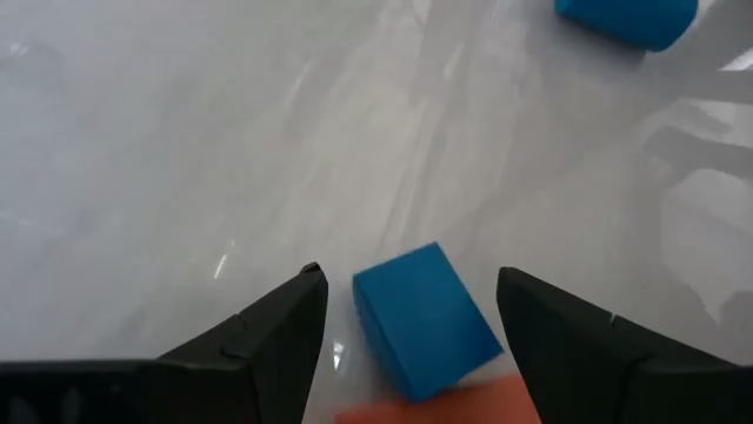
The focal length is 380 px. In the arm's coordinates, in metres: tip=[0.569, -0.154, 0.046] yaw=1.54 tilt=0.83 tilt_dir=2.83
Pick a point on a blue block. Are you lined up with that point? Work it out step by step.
Blue block: pixel (425, 320)
Spot straight below the gripper: (411, 284)
Error right in the picture ~ 0.004 m
Error up in the picture ~ -0.010 m
Picture right, in the arm's axes = (cos(yaw), sin(yaw)) = (cos(1.54), sin(1.54)) = (0.031, 1.000)
Picture up, in the arm's axes = (-sin(yaw), cos(yaw)) = (-1.000, 0.031)
Move = error right * picture right + error up * picture up = 0.004 * (0.031, 1.000) + (-0.010) * (-1.000, 0.031) = (0.010, 0.004) m
New position = tip + move = (0.569, -0.154) + (0.010, 0.004) = (0.579, -0.150) m
Distance to move = sqrt(0.010**2 + 0.004**2) = 0.011 m
Lined up (within 0.02 m)? 0.011 < 0.02, so yes
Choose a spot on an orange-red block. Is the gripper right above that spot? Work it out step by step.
Orange-red block: pixel (453, 404)
Spot straight below the gripper: (411, 284)
Error right in the picture ~ 0.018 m
Error up in the picture ~ -0.032 m
Picture right, in the arm's axes = (cos(yaw), sin(yaw)) = (cos(1.54), sin(1.54)) = (0.031, 1.000)
Picture up, in the arm's axes = (-sin(yaw), cos(yaw)) = (-1.000, 0.031)
Move = error right * picture right + error up * picture up = 0.018 * (0.031, 1.000) + (-0.032) * (-1.000, 0.031) = (0.033, 0.017) m
New position = tip + move = (0.569, -0.154) + (0.033, 0.017) = (0.602, -0.137) m
Distance to move = sqrt(0.033**2 + 0.017**2) = 0.037 m
Lined up (within 0.02 m)? 0.037 >= 0.02, so no
